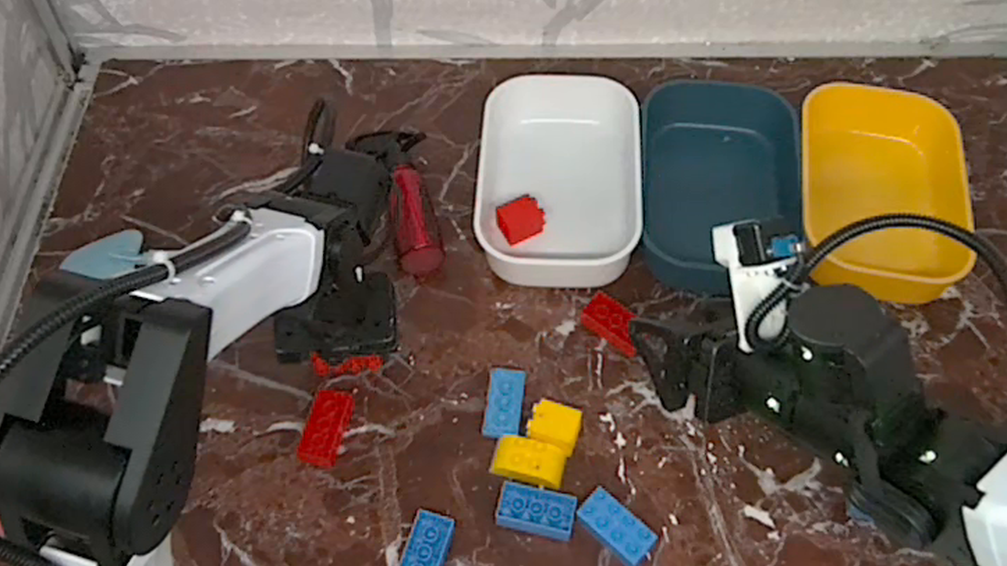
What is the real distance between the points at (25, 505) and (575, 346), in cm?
56.7
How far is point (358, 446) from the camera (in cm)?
91.9
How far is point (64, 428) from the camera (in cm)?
51.4
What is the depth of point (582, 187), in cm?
107.7
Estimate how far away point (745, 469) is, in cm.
90.5
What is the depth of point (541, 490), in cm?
88.8
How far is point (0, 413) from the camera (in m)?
0.512
